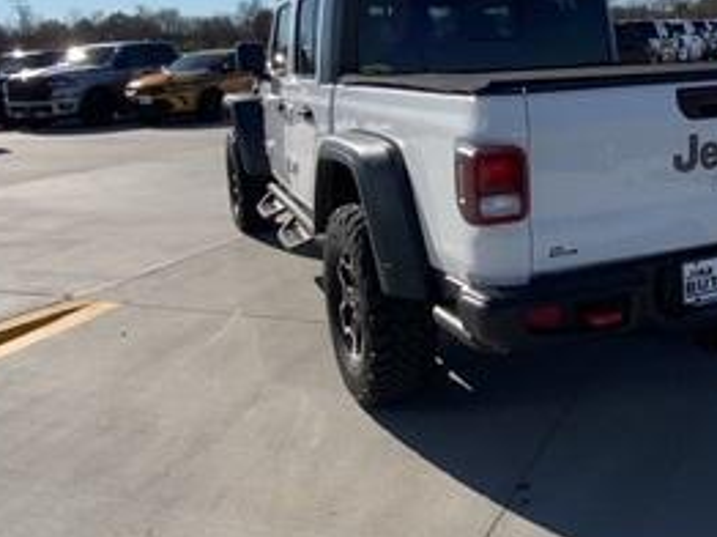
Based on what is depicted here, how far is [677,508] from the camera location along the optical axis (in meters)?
2.86

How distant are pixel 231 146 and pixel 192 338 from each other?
285 centimetres

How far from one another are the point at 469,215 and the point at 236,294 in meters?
3.49

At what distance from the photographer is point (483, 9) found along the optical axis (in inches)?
174

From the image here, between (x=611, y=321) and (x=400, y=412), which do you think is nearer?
(x=611, y=321)

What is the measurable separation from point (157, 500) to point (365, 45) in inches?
94.9

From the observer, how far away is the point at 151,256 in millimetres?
7351

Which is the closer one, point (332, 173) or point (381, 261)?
point (381, 261)

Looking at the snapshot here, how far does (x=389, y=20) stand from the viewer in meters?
4.34

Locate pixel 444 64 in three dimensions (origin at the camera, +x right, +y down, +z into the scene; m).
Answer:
(0.49, -1.15, 4.38)

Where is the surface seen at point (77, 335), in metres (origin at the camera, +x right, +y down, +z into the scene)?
(-1.66, 0.37, 5.49)

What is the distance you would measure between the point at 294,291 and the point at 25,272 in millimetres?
2606

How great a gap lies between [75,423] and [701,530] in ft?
9.68

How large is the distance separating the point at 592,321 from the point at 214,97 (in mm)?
18122

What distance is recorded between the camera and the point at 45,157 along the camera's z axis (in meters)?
15.4

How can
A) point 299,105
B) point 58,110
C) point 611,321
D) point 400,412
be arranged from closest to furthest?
point 611,321, point 400,412, point 299,105, point 58,110

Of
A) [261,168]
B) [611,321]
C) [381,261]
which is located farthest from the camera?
[261,168]

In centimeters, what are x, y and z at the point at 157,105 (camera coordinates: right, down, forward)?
(-451, -388, 1958)

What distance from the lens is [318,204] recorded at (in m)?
4.37

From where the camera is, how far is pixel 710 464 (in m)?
3.10

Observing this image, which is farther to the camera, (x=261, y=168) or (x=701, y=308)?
(x=261, y=168)

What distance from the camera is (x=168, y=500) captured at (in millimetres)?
3468

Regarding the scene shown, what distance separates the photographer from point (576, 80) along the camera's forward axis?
2.68m
